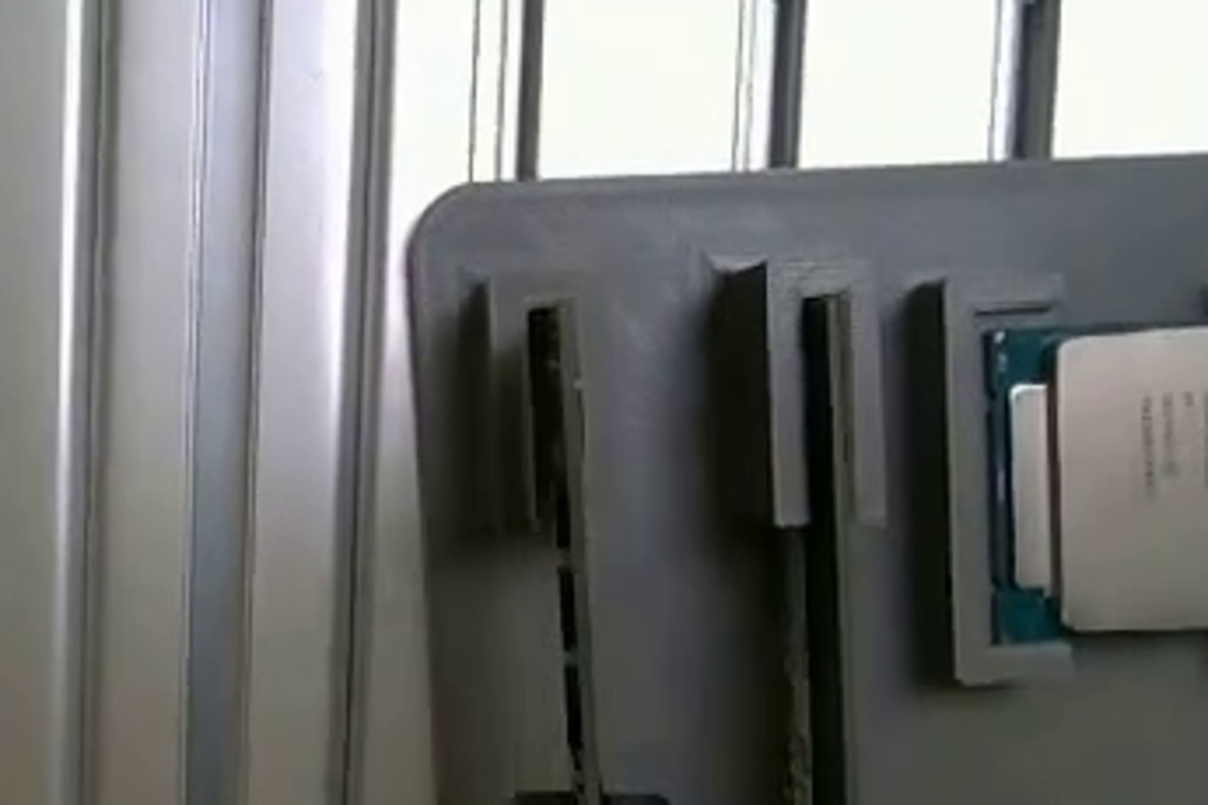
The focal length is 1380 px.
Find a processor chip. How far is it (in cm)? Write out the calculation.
Position in the image: (1181, 425)
Endpoints: (1192, 330), (1198, 628)
Apparent size = sqrt((1198 - 1192)^2 + (628 - 330)^2) = 298 px
Physical size ≈ 4.3 cm
Distance from the camera = focal length * physical size / apparent size = 1380 * 4.3 / 298 = 19.9 cm
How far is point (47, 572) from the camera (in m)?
0.205
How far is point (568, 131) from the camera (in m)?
0.208
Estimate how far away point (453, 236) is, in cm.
20.4
